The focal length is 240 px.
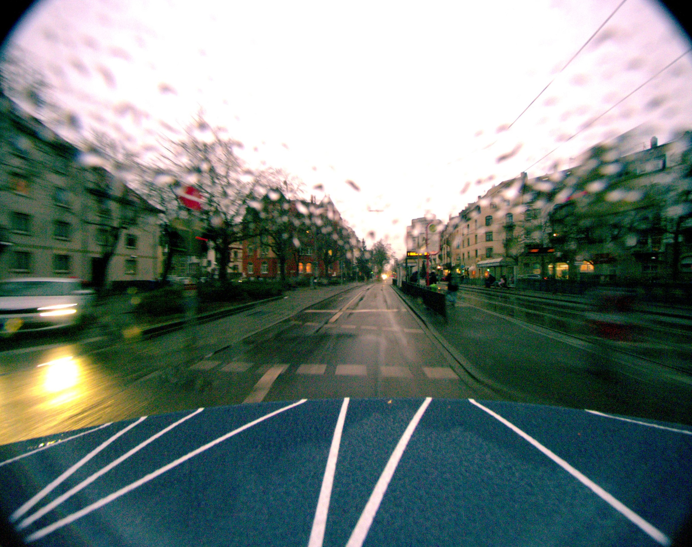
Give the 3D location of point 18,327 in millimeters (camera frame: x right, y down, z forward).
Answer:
(-8277, 1292, 6118)

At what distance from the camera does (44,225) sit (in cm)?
2055

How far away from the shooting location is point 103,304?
1509 centimetres

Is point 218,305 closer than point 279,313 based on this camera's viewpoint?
No

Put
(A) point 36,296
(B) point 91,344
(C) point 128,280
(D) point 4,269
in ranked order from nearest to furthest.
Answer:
(B) point 91,344 < (A) point 36,296 < (D) point 4,269 < (C) point 128,280

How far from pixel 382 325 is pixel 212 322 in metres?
6.17

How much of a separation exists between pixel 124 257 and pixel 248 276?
25845mm

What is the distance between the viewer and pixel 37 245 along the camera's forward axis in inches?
788

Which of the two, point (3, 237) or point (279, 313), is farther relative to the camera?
point (3, 237)

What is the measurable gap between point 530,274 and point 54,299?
5995cm

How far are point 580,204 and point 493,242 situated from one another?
55.9 meters

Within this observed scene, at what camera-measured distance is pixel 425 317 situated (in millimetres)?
9352

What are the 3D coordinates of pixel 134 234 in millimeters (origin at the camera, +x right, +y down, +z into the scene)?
(-25438, -5001, 29104)

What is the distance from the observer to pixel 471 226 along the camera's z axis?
59.5m

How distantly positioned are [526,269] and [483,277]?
8.52m

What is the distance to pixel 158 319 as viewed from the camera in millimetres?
7922

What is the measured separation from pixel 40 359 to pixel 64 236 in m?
26.2

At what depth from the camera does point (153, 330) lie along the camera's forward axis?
7.18 meters

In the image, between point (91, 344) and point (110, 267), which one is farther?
point (110, 267)

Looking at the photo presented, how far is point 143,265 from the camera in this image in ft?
99.2

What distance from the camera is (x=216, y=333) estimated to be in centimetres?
757

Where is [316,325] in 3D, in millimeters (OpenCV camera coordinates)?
(-1110, 1768, 8638)

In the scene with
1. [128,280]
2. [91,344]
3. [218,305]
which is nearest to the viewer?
[91,344]
